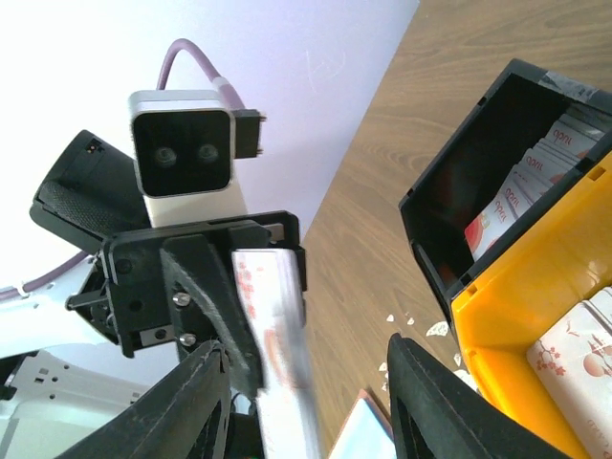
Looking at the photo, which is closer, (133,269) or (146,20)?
(133,269)

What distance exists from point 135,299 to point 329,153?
0.604 m

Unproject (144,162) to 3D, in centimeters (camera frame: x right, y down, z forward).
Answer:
(-6.9, -2.9, 15.7)

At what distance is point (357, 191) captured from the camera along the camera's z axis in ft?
1.976

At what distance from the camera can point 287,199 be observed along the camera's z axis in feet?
2.456

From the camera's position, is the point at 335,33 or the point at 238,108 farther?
the point at 335,33

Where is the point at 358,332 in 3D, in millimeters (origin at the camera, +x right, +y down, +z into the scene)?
(62, 124, 458)

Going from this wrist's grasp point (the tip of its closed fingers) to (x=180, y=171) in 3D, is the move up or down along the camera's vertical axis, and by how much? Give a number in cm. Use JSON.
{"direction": "up", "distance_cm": 5.9}

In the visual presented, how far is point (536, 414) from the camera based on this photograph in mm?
217

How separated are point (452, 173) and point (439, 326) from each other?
140mm

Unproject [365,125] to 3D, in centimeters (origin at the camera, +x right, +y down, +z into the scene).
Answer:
(10.4, -18.7, 66.5)

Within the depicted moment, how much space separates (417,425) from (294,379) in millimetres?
36

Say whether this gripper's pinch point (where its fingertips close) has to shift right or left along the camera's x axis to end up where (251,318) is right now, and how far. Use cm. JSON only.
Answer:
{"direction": "left", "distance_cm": 2.0}

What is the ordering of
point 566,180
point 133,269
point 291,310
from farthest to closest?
point 566,180 → point 133,269 → point 291,310

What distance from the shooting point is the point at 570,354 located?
22.7cm

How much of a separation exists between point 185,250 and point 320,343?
40.0cm

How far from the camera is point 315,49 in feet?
2.210

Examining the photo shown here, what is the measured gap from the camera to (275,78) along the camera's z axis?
0.674 metres

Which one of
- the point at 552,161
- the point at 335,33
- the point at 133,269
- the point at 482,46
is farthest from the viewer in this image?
the point at 335,33

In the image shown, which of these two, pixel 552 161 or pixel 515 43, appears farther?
pixel 515 43

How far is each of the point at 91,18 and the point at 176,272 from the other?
2.010ft

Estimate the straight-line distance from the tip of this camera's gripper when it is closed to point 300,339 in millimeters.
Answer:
8

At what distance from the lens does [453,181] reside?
1.035 ft

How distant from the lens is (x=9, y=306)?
12.33 inches

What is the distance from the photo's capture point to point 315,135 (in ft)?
2.369

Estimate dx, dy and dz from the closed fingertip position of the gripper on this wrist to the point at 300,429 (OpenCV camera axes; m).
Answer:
(-0.002, 0.022, 0.007)

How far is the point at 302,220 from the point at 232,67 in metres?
0.314
